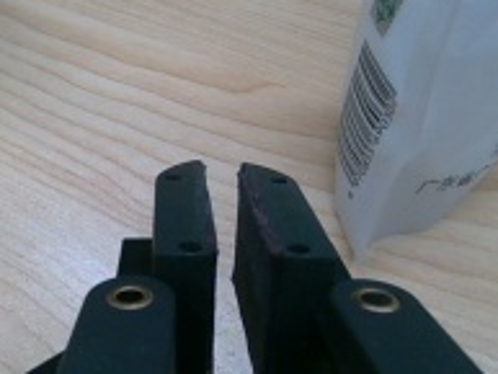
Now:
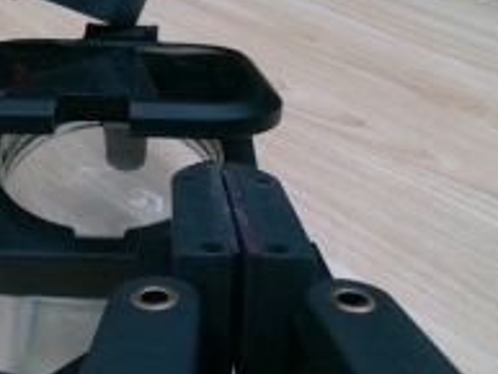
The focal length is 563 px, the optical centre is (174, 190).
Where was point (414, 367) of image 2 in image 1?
on the gripper
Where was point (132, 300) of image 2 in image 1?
on the gripper
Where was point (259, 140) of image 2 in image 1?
out of view
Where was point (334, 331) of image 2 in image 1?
on the gripper
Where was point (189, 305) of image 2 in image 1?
on the gripper
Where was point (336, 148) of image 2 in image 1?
out of view
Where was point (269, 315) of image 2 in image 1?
on the gripper
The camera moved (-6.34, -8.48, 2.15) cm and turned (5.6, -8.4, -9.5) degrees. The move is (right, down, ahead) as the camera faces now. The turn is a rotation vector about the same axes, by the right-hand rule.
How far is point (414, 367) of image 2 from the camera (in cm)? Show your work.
Match in image 1: it moves with the camera, so can't triangulate
Depth by eye ≈ 5.9 cm
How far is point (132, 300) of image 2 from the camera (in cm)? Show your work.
Match in image 1: it moves with the camera, so can't triangulate
Depth by eye ≈ 7.2 cm
